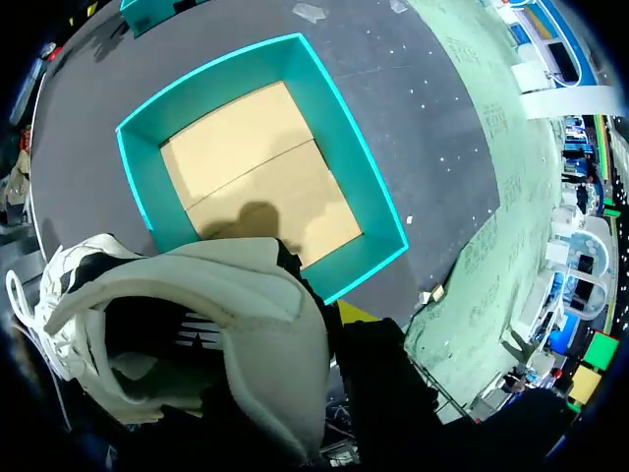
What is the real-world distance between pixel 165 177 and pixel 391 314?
0.590m

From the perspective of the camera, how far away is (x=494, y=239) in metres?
1.772

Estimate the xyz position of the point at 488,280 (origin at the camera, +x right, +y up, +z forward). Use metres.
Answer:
(2.086, -0.666, 1.868)

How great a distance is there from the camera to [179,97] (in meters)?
0.205

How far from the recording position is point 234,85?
10.49 inches

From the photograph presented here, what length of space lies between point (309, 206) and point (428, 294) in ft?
5.248

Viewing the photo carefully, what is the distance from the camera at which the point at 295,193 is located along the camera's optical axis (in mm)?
374

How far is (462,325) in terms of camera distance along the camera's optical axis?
1.818m

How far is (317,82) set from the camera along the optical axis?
9.72 inches

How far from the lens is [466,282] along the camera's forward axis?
1688 mm

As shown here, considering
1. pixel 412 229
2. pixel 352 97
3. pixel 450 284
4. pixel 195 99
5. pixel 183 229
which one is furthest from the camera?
pixel 450 284

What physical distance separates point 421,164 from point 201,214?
1.415 meters

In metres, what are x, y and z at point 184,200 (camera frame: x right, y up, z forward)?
(-0.247, 0.049, 0.322)

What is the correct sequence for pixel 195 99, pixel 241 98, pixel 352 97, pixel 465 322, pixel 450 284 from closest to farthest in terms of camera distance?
pixel 195 99 < pixel 241 98 < pixel 352 97 < pixel 450 284 < pixel 465 322

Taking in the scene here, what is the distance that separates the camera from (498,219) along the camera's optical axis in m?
1.754

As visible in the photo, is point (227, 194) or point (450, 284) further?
point (450, 284)

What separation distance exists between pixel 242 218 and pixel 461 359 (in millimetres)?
3365

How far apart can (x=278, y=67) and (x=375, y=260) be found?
0.359m

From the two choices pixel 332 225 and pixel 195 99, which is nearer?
pixel 195 99

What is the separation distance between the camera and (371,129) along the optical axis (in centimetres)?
106.8

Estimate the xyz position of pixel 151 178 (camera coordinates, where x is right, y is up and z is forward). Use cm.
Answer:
(-25.4, 7.3, 23.5)

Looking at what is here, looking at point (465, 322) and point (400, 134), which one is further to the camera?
point (465, 322)

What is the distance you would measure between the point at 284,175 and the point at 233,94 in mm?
183
